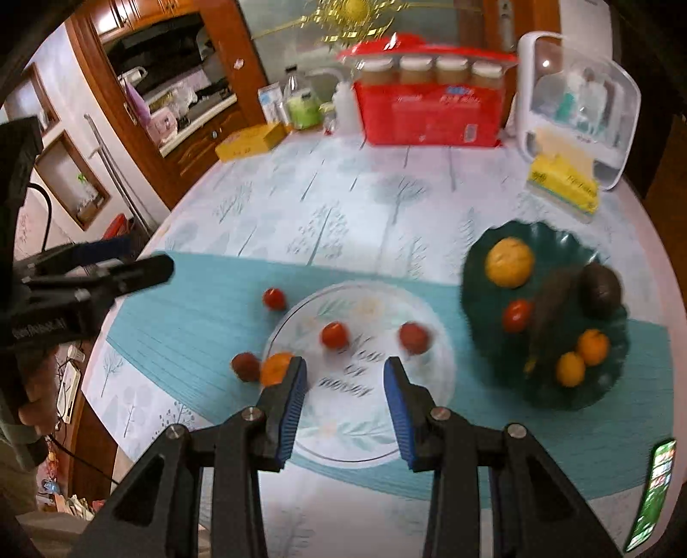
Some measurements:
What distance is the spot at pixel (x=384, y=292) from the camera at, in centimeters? 29.3 cm.
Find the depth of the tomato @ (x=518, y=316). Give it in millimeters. It's roughly 214 mm from the lens.
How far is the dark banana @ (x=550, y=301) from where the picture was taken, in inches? Approximately 7.8 in.
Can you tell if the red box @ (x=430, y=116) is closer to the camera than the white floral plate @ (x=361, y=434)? Nope.
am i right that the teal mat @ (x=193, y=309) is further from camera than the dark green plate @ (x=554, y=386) Yep.
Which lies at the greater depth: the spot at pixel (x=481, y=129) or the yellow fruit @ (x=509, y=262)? Looks like the spot at pixel (x=481, y=129).
